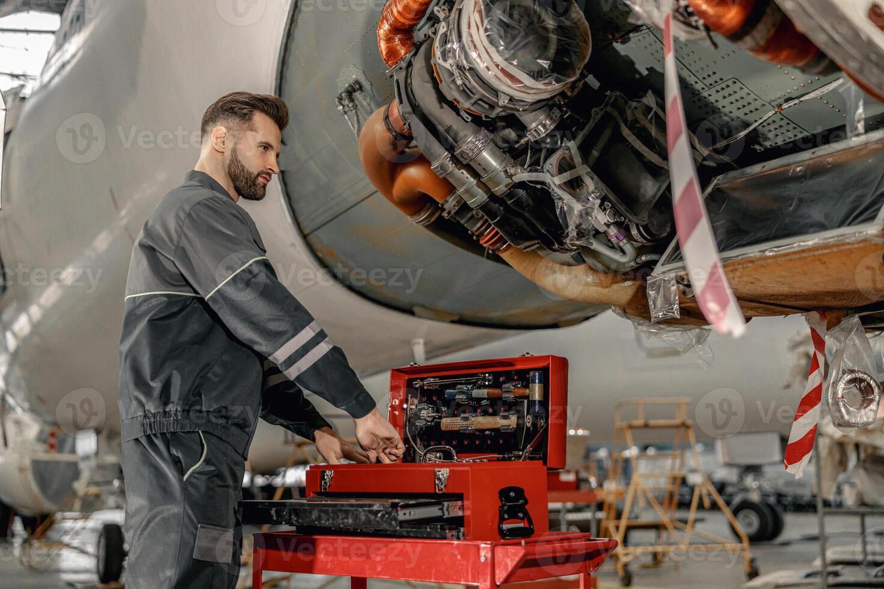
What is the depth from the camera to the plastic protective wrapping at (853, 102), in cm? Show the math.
Edge pixels: (844, 74), (854, 137)
Physical span parallel to the image plane ≈ 15.0 cm
Span in the image = sqrt((854 - 844)^2 + (137 - 74)^2) = 64 px
Focal length ≈ 730 px
Depth = focal length * physical span / span in the image = 730 * 15.0 / 64 = 171.1 cm
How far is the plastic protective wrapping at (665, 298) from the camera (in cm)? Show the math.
Edge pixels: (662, 276), (662, 321)
Physical span parallel to the image plane ≈ 12.2 cm
Span in the image = 321 - 276 = 45 px
Depth = focal length * physical span / span in the image = 730 * 12.2 / 45 = 197.9 cm
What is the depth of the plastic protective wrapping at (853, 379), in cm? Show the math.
Edge pixels: (853, 315), (853, 429)
Physical span parallel to the image plane ≈ 31.2 cm
Span in the image = 429 - 315 = 114 px
Depth = focal length * physical span / span in the image = 730 * 31.2 / 114 = 199.8 cm
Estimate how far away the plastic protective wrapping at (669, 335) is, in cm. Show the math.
Edge pixels: (612, 312), (711, 332)
Physical span parallel to the image plane ≈ 33.6 cm
Span in the image = sqrt((711 - 612)^2 + (332 - 312)^2) = 101 px
Depth = focal length * physical span / span in the image = 730 * 33.6 / 101 = 242.9 cm
